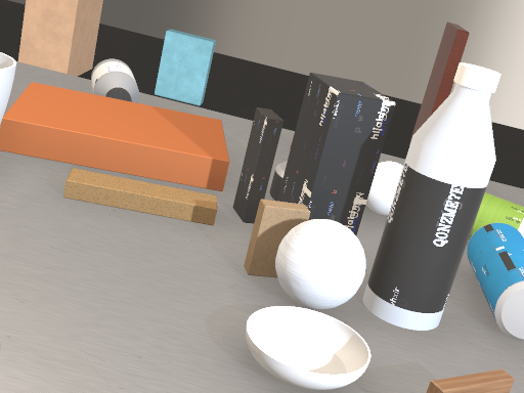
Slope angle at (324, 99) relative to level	90 deg
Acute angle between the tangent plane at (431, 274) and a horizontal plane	90 deg
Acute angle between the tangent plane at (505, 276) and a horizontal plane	53 deg
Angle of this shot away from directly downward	71 deg
